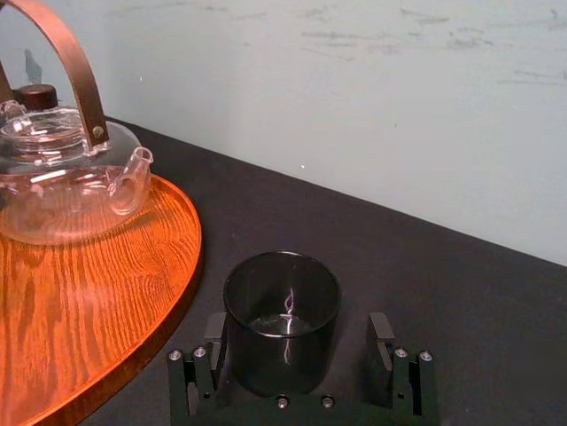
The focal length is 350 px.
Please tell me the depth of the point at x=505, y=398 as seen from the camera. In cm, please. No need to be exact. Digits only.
21
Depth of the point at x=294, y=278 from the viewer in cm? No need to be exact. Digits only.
23
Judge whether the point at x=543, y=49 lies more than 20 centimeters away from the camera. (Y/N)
Y
